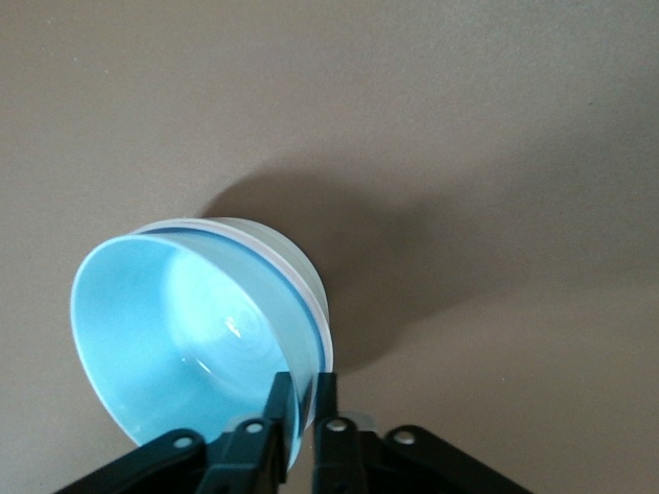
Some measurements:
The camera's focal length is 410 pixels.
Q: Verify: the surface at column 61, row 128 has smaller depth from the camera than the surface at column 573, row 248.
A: no
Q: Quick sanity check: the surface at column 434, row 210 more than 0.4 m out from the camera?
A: no
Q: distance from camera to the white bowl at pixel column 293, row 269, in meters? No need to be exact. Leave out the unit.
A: 0.17
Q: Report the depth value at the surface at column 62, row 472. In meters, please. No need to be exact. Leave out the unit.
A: 0.30
